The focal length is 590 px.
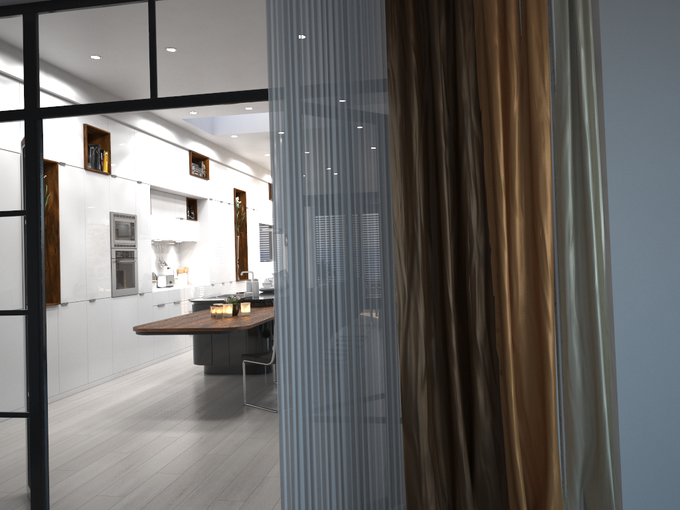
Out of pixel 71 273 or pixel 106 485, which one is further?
pixel 71 273

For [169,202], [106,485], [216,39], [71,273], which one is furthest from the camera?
[169,202]

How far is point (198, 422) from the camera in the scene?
4.90 metres

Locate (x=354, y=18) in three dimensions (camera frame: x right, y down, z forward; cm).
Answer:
(6, -94, 250)

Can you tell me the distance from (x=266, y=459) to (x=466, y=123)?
105 inches

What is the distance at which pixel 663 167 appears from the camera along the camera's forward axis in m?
2.32

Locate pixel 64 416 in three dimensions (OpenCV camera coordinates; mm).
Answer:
(-2451, 1571, 5242)

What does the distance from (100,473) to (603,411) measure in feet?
10.1

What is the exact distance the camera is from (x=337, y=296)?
8.21 ft

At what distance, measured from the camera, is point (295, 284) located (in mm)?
2506

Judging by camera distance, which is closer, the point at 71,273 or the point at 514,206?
the point at 514,206

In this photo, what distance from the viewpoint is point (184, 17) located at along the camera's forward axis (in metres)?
2.92

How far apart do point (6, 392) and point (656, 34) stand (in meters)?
3.45

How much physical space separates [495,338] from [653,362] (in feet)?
2.04

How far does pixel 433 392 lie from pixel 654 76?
1524 mm

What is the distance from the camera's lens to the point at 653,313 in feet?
7.59

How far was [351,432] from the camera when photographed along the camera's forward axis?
2470 millimetres

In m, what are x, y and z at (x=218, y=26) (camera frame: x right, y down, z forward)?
(-0.60, -1.05, 2.89)

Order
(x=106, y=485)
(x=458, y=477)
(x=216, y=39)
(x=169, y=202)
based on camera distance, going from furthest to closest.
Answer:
(x=169, y=202)
(x=106, y=485)
(x=216, y=39)
(x=458, y=477)

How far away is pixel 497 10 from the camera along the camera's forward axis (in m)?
2.38

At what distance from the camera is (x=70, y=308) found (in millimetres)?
6105

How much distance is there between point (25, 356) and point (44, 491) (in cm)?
68

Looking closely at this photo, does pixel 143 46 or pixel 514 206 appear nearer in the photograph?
pixel 514 206
